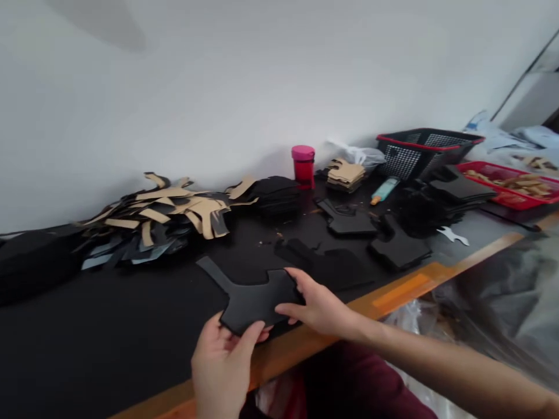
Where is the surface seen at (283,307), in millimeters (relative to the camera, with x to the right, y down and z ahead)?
(6, 186, 262)

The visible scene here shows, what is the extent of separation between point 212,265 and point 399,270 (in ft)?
1.166

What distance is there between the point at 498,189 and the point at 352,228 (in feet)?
1.699

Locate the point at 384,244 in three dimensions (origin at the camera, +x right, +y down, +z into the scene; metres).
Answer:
(0.237, 0.104, 0.385)

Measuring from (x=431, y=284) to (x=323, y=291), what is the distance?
249 millimetres

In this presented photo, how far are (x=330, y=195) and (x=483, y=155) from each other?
2.462 ft

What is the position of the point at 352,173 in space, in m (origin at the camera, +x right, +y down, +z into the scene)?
(0.252, -0.166, 0.595)

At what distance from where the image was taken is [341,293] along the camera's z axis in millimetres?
308

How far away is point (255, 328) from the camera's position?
0.794 ft

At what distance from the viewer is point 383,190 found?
57.7 cm

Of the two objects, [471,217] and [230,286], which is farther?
[471,217]

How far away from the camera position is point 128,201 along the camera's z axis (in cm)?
46.0

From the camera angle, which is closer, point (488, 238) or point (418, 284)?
point (418, 284)

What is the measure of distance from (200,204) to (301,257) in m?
0.308

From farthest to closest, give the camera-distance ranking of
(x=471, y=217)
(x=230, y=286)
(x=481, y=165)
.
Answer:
(x=481, y=165) → (x=471, y=217) → (x=230, y=286)

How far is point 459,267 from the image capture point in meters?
0.348

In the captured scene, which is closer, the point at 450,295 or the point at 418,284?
the point at 418,284

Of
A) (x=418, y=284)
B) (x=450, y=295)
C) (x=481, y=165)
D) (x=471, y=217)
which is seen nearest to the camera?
(x=418, y=284)

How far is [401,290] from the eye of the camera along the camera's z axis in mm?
316

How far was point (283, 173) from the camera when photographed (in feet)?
2.282

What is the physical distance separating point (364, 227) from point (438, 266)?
181 millimetres

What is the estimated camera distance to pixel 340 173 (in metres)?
0.605

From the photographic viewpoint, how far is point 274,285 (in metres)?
0.279
